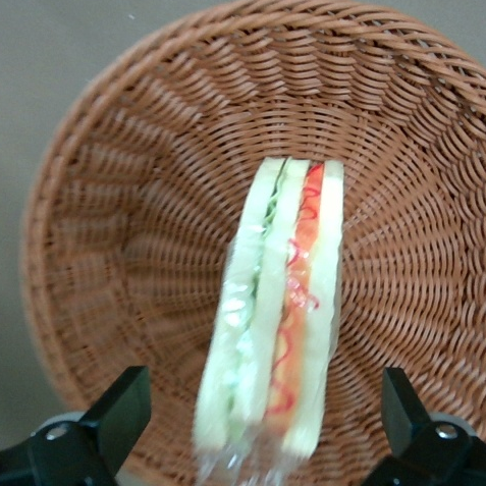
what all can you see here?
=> a wrapped sandwich with an orange sausage-like filling, a round woven basket, a grey surface and two black gripper fingers.
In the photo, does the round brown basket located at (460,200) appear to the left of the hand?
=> no
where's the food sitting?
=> the wrapped sandwich is in the wicker basket.
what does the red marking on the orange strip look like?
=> it's a thin squiggly line running along the strip.
